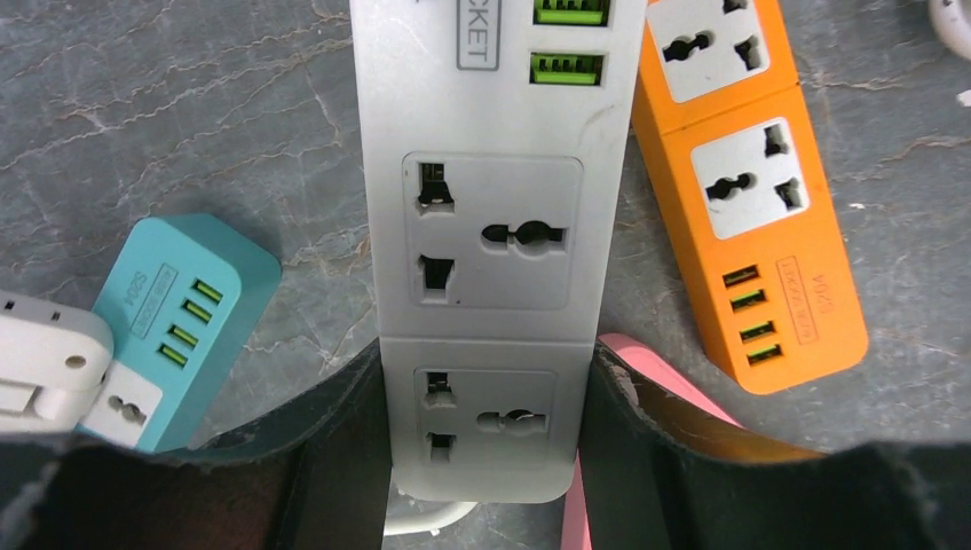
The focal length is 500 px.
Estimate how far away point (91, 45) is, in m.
0.207
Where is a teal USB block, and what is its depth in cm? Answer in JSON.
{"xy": [182, 309], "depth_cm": 19.2}
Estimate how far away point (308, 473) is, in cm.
7.0
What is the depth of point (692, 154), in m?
0.169
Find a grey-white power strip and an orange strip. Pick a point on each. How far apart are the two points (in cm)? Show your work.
Grey-white power strip: pixel (494, 230), depth: about 10.1 cm
Orange strip: pixel (743, 230), depth: about 17.1 cm
Difference across the image: about 8.7 cm
Depth difference = 17.1 - 10.1 = 7.0 cm
Distance = sqrt(difference across the image^2 + depth difference^2) = sqrt(8.7^2 + 7.0^2) = 11.2 cm
